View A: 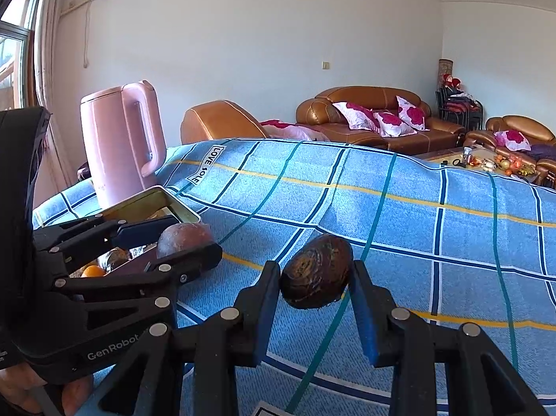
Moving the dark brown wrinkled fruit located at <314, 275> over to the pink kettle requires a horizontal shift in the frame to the left.
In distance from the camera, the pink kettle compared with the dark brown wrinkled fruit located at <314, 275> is farther.
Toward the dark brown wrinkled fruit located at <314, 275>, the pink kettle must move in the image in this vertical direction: down.
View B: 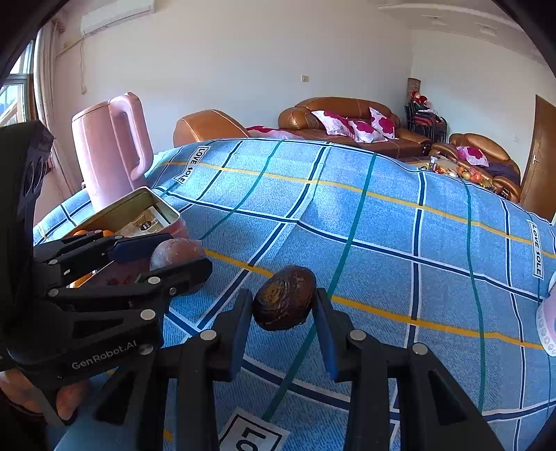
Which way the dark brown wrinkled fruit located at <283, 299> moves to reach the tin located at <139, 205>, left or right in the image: left.
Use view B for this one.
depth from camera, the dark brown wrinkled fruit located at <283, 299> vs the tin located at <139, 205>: closer
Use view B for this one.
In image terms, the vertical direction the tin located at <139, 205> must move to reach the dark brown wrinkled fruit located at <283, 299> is down.
